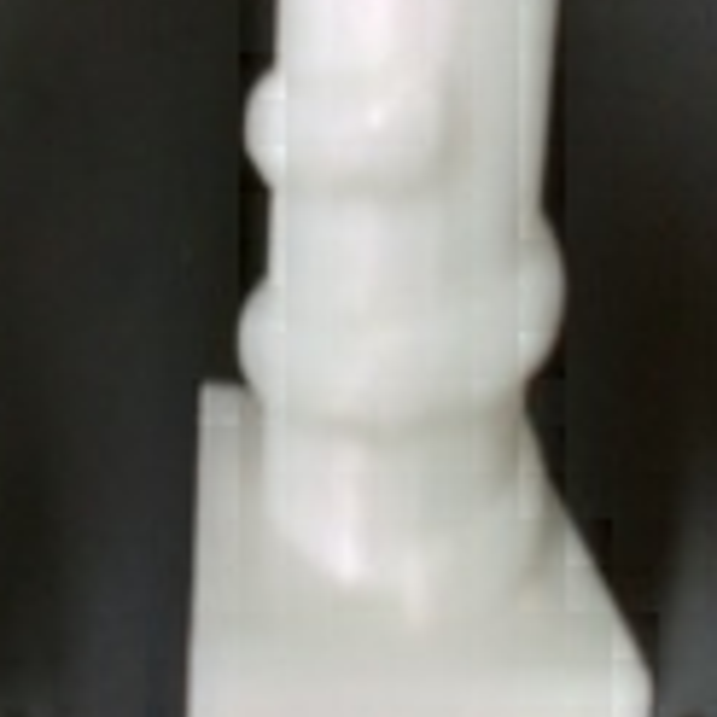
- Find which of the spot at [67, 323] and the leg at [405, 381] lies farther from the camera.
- the spot at [67, 323]
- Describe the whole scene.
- A smooth white post with bulging, thread-like ridges runs down from the top of the frame to a flat-sided white piece at the bottom. The background is almost black and plain, and the image is blurry.
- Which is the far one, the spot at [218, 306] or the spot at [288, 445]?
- the spot at [218, 306]
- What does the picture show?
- A blurry close-up of a white, rounded post with raised ridges, joined to a flat white piece, against a dark background.
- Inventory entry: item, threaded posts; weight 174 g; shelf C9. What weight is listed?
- 174 g
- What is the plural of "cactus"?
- Cacti or cactuses
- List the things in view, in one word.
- Post
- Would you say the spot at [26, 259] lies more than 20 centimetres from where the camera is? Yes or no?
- no
